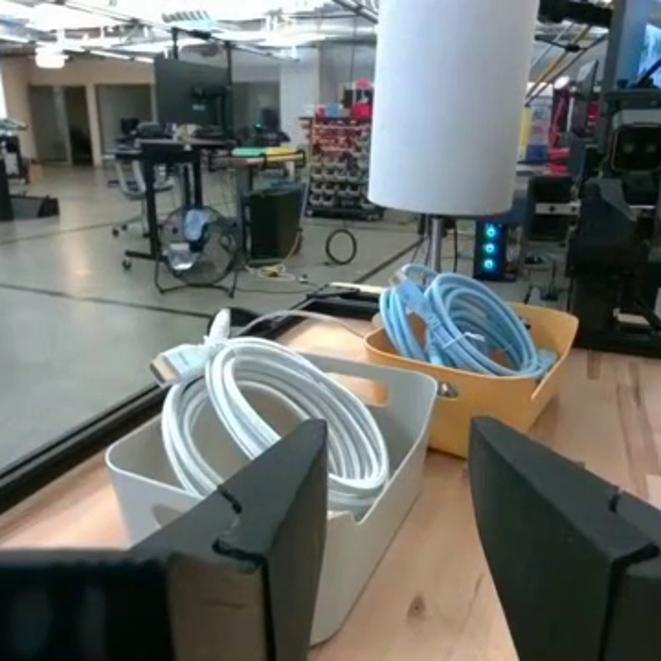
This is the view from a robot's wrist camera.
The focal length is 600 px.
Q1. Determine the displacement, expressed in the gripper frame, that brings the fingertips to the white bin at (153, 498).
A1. Left 10.2 cm, then down 11.4 cm, then forward 14.3 cm.

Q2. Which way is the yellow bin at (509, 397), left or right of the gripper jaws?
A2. Right.

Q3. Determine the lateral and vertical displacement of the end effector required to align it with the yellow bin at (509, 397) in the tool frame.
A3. Right 10.1 cm, then down 12.3 cm.

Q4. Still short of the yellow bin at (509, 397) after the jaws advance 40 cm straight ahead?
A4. No.

